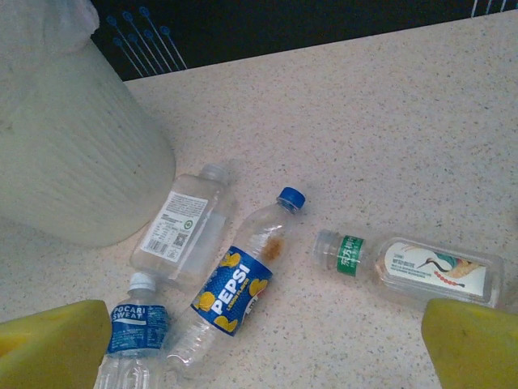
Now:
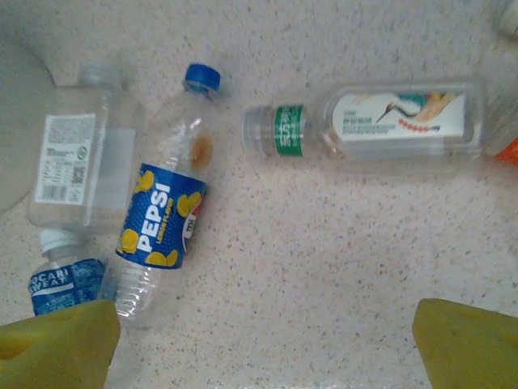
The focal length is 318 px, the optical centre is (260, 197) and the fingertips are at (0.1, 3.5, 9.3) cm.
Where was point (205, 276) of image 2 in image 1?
[248, 352]
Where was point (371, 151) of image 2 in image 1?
[410, 288]
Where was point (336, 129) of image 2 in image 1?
[386, 264]
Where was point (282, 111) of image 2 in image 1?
[347, 239]
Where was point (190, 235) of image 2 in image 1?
[249, 312]
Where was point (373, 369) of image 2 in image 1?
out of view
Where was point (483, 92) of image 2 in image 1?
[502, 269]
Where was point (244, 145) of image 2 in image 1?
[313, 255]
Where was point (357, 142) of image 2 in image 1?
[400, 278]
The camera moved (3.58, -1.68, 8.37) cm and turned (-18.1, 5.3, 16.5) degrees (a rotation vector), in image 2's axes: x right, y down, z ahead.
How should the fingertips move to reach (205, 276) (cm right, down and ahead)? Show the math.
Match in image 1: (248, 352)
Lens distortion: small
Corrected for the turn = (248, 352) rotated by (18.1, -5.3, -16.5) degrees = (248, 244)
Disparity in x = 248 - 205 = 43 px
Pixels from centre = 248 - 260 = -12 px
Depth = (focal length * move right - pixels from centre * move ahead) / disparity = (318 * 3.58 - (-12) * 8.37) / 43 = (1138.44 - (-100.44)) / 43 = 1238.88 / 43 = 28.8 cm
Right of the camera = (x - centre x) * depth / focal length = (205 - 260) * 28.8 / 318 = -5.0 cm
Down from the camera = (y - centre y) * depth / focal length = (276 - 197) * 28.8 / 318 = 7.2 cm
Offset = (right, down, depth) - fingertips = (-5.0, 7.2, 28.8) - (0.1, 3.5, 9.3) = (-5.1, 3.7, 19.5) cm
Is that point where the fingertips would close? no
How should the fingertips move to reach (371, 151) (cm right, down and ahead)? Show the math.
Match in image 1: (410, 288)
Lens distortion: small
Corrected for the turn = (410, 288) rotated by (18.1, -5.3, -16.5) degrees = (378, 146)
Disparity in x = 378 - 371 = 7 px, too small to triangulate
Depth by eye: about 20.7 cm
Right of the camera = (x - centre x) * depth / focal length = (371 - 260) * 20.7 / 318 = 7.2 cm
Down from the camera = (y - centre y) * depth / focal length = (151 - 197) * 20.7 / 318 = -3.0 cm
Offset = (right, down, depth) - fingertips = (7.2, -3.0, 20.7) - (0.1, 3.5, 9.3) = (7.1, -6.5, 11.4) cm
Is that point where the fingertips would close? no
